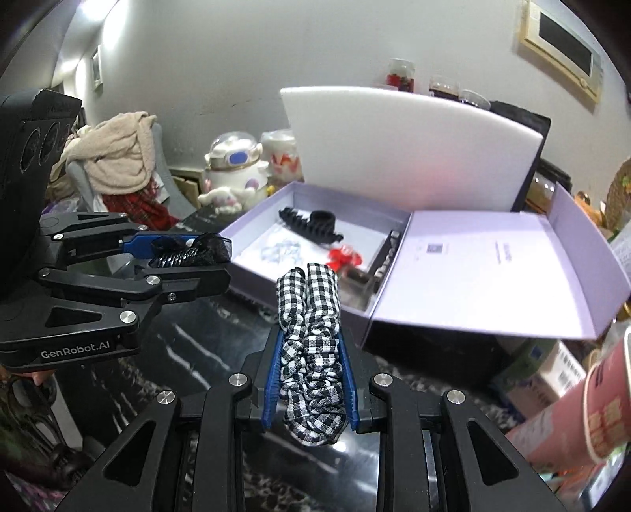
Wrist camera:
- is point x=214, y=87 more distant from the lens than point x=399, y=427
Write 1 for yes and 0 for no.
- 1
- Do you think point x=513, y=266 or point x=159, y=238 is closer to the camera?
- point x=159, y=238
- Guess how far point x=514, y=268 is from the lens. Measure in cm.
- 18.1 cm
- Checking: how far is point x=144, y=229 from my camera right now, in cm?
- 13.2 cm
- Tell me if point x=177, y=208 is nearer to the camera than 48 cm. Write 1 for yes and 0 for no.
- 0
